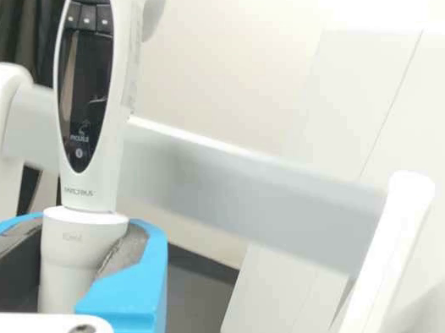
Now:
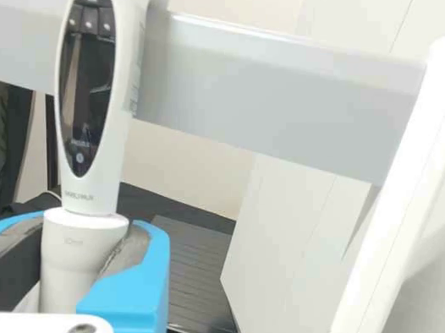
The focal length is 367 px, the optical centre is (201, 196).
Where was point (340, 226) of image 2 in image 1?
[330, 294]
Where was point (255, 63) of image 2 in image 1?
[262, 182]
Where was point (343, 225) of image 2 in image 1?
[332, 294]
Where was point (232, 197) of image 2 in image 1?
[232, 245]
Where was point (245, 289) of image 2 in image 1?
out of view
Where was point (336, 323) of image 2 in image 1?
out of view
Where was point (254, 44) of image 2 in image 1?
[261, 168]
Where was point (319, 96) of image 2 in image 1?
[309, 210]
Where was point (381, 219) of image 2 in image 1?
[355, 306]
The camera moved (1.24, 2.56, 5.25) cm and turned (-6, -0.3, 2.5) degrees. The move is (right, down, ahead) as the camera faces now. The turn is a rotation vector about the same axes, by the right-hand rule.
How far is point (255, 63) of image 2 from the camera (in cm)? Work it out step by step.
Match in image 1: (262, 182)
Lens distortion: small
Corrected for the turn = (262, 182) rotated by (6, 0.3, -2.5) degrees = (263, 140)
Shift in y = 140 - 63 = 77 px
Pixels from centre = 140 - 196 = -56 px
Depth = (focal length * move down - pixels from centre * move ahead) / shift = (367 * 2.56 - (-56) * 5.25) / 77 = (939.52 - (-294)) / 77 = 1233.52 / 77 = 16.0 cm
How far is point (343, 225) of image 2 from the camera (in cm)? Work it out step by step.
Match in image 1: (332, 294)
Lens distortion: small
Corrected for the turn = (332, 294) rotated by (6, 0.3, -2.5) degrees = (335, 248)
Shift in y = 248 - 225 = 23 px
Pixels from centre = 248 - 196 = 52 px
Depth = (focal length * move down - pixels from centre * move ahead) / shift = (367 * 2.56 - 52 * 5.25) / 23 = (939.52 - 273) / 23 = 666.52 / 23 = 29.0 cm
